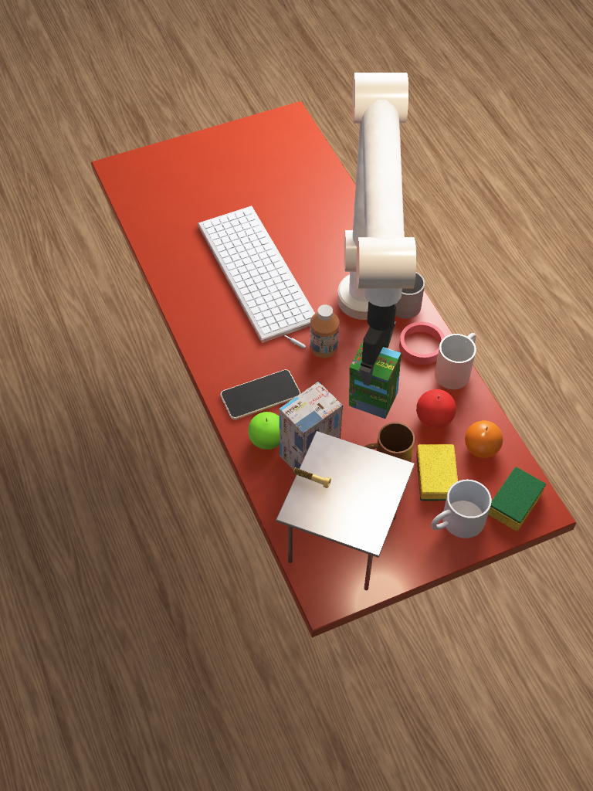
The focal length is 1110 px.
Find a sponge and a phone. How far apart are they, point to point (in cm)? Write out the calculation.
Sponge: pixel (516, 498), depth: about 203.8 cm
Phone: pixel (259, 394), depth: about 220.3 cm
Offset in the image plane: about 51.4 cm
Depth offset = 220.3 - 203.8 = 16.5 cm
Distance = sqrt(offset in the image plane^2 + depth offset^2) = sqrt(51.4^2 + 16.5^2) = 54.0 cm
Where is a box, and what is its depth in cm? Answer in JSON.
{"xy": [307, 422], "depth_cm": 198.0}
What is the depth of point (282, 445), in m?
2.09
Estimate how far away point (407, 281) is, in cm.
177.5
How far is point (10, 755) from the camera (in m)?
2.59
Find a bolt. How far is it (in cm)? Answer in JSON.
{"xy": [313, 477], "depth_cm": 188.2}
